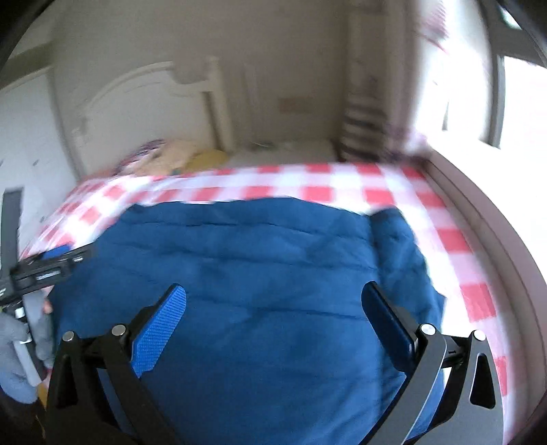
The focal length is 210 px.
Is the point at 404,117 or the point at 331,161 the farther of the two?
the point at 331,161

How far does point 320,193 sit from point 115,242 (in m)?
0.38

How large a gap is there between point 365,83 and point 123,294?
0.93 meters

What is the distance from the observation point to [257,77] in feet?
2.99

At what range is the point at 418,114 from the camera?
332mm

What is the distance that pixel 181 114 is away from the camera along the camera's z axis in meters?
1.05

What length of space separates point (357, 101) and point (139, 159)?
1.07m

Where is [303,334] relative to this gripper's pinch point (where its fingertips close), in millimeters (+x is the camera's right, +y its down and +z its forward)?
(23, 55, 31)

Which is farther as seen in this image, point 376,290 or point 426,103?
point 426,103

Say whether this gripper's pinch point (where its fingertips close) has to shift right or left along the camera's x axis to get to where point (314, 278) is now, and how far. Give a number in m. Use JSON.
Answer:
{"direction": "right", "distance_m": 0.039}

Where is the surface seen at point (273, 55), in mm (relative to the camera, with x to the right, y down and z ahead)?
(-6, -878, 823)

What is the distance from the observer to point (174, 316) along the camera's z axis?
93 millimetres

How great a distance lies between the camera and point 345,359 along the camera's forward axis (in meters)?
0.14

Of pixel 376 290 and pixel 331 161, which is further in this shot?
pixel 331 161

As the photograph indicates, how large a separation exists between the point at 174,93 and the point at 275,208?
3.915 feet

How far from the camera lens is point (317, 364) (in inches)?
5.42

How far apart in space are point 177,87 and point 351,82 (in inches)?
37.42

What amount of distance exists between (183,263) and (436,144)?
1.908 ft

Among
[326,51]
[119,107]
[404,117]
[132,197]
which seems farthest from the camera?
[119,107]

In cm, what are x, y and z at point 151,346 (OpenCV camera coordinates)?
(-5.1, 5.0, 6.6)

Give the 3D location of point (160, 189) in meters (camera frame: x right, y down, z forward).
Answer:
(-0.307, -0.099, 0.500)

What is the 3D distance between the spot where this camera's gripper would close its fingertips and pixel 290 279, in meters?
0.08

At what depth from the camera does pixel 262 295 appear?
19.5 centimetres

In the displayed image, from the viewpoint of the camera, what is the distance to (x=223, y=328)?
169mm

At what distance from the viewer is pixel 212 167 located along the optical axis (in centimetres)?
99.1

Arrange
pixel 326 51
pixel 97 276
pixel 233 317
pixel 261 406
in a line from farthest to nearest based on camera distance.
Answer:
pixel 326 51 > pixel 97 276 > pixel 233 317 > pixel 261 406

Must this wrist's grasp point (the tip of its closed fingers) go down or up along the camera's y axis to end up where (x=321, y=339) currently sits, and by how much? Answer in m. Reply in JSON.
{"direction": "down", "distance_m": 0.058}
